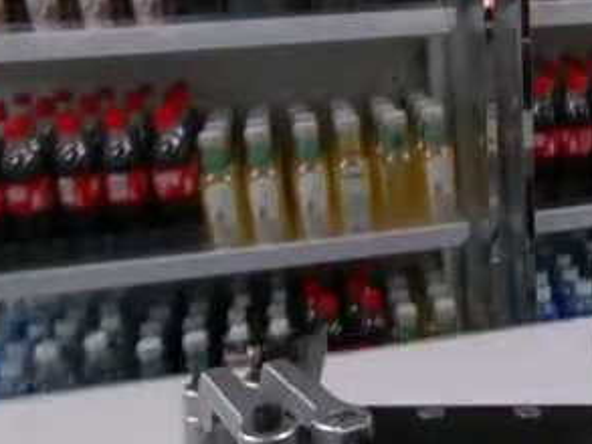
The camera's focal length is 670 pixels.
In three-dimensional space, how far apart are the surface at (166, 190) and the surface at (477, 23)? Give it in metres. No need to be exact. 0.56
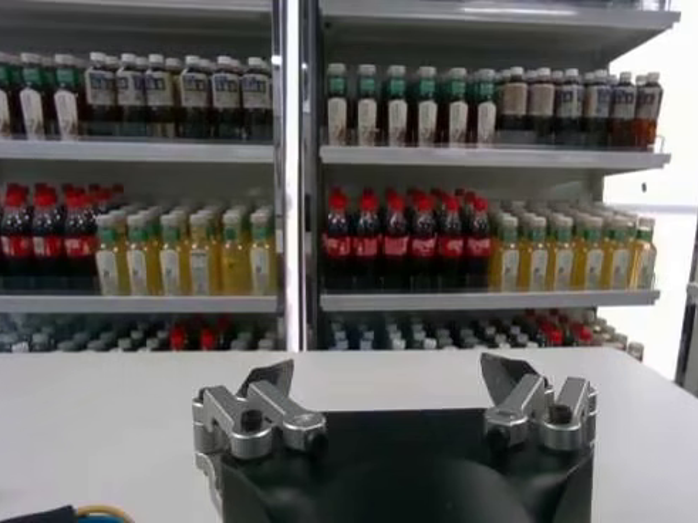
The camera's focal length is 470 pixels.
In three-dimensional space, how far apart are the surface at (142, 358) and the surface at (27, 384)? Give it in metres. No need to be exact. 0.12
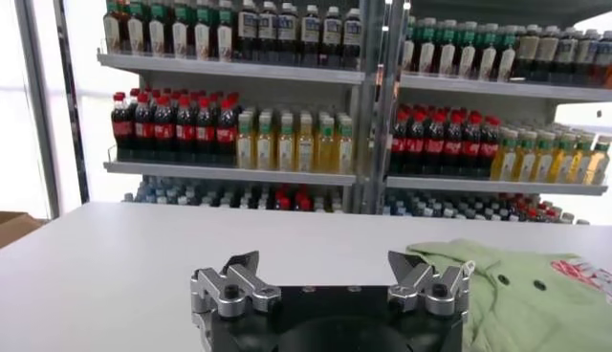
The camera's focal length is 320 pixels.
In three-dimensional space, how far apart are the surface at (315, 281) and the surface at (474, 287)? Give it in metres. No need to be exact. 0.19
